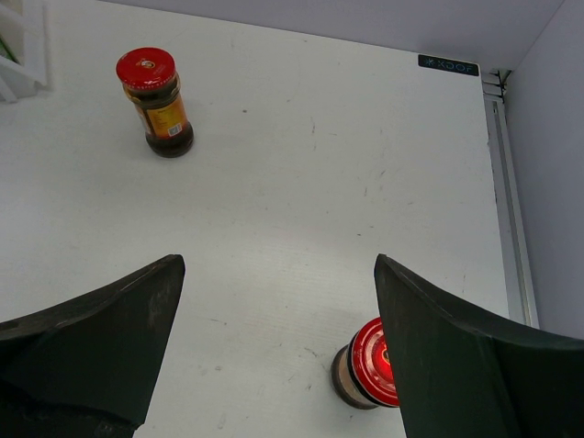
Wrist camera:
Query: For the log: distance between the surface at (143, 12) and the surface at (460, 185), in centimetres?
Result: 64.4 cm
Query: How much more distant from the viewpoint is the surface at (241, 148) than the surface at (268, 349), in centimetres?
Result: 13.5 cm
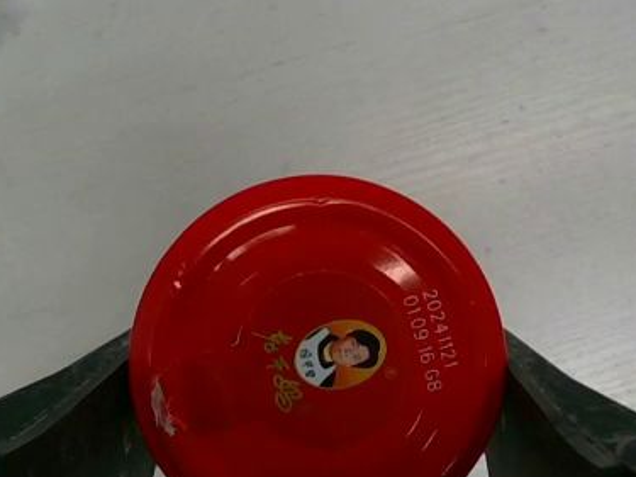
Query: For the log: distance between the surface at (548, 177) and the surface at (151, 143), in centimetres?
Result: 16.3 cm
